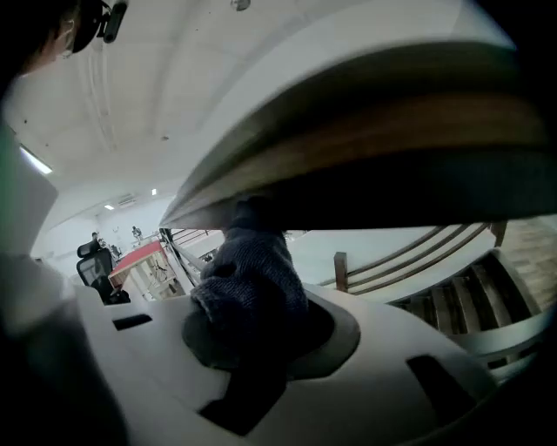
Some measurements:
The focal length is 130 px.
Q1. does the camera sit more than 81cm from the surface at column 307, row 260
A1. yes

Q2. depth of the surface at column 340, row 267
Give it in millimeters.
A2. Approximately 1577mm.

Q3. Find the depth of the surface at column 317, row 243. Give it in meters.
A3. It's about 1.818m away.

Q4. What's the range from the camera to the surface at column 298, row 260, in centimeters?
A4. 215.9cm.

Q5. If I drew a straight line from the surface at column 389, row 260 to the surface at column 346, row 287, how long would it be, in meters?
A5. ~0.732m

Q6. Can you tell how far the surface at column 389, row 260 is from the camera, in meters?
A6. The camera is 1.207m from the surface at column 389, row 260.

